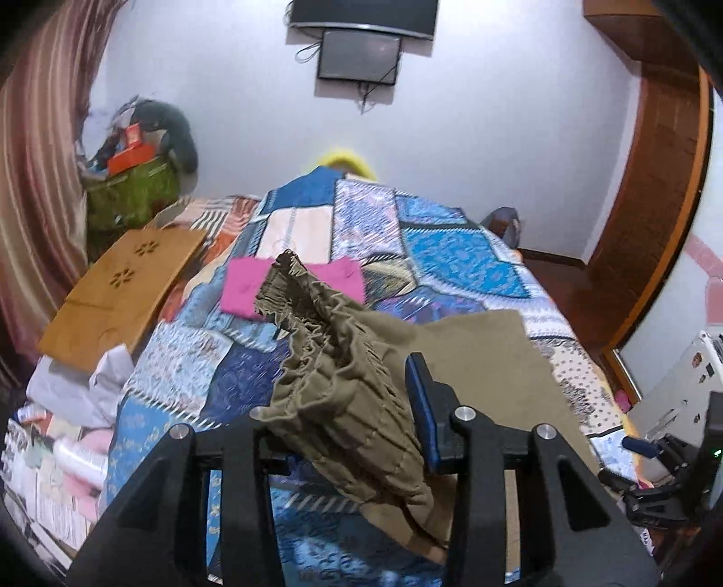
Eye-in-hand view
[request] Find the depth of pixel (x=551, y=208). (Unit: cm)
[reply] 162.3 cm.
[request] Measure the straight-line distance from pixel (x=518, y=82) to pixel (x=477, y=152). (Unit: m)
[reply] 0.567 m.
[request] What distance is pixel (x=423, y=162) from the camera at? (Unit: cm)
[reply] 144.0 cm.
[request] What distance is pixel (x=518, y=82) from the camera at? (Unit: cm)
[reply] 108.5 cm.
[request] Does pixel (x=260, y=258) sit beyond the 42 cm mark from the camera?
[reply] Yes.
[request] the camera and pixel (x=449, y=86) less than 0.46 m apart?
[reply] No.
